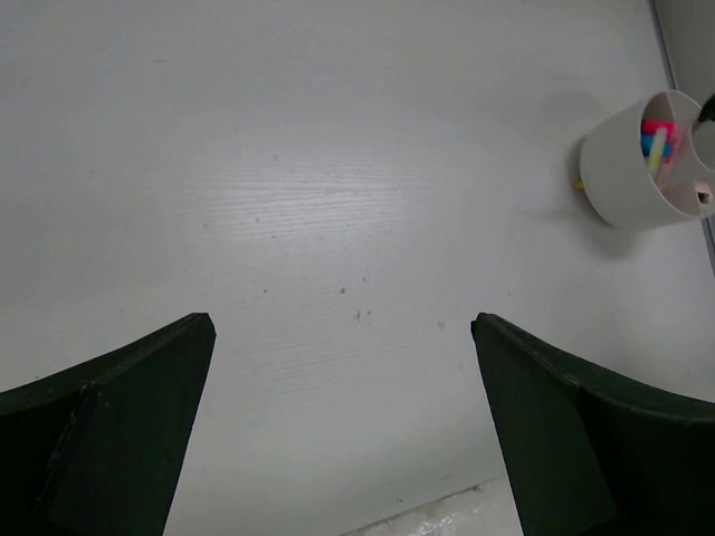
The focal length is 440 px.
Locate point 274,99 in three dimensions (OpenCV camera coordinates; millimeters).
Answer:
(-80, -162, 404)

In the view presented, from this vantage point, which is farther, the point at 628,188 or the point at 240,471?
the point at 628,188

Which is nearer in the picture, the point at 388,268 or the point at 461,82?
the point at 388,268

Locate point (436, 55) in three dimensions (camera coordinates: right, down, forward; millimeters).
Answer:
(84, -245, 485)

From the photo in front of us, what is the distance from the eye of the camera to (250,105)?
0.394 meters

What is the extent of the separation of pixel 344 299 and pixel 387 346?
0.060 meters

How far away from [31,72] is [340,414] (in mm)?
367

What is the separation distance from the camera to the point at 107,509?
0.292 feet

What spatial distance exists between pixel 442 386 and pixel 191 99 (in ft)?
1.144

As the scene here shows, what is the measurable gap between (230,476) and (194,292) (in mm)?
149

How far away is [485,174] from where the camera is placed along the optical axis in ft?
1.595

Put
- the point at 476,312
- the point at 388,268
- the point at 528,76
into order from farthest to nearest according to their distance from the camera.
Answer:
the point at 528,76 > the point at 476,312 > the point at 388,268

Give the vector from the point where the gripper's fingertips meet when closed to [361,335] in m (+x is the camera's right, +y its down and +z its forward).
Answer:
(0.007, 0.040, 0.252)

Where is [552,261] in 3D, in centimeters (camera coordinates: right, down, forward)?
(22.2, -1.5, 50.4)

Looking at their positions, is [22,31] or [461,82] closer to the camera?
[22,31]

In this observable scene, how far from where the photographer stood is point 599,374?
0.091 metres

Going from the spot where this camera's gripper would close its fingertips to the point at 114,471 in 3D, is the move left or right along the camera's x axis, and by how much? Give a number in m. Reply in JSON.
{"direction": "left", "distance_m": 0.046}

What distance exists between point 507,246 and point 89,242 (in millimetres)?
399

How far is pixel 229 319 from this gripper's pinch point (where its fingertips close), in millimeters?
235

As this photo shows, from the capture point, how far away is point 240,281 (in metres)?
0.368

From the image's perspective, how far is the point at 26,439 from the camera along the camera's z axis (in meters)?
0.068

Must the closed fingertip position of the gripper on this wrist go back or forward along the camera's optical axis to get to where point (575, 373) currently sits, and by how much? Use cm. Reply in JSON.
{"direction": "back", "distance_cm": 5.9}

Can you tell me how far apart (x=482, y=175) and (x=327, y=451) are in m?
0.327

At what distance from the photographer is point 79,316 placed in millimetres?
320

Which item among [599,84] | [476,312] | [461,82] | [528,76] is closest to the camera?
[476,312]

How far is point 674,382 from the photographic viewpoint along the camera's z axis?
1.813 ft

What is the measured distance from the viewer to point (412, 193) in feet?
1.463
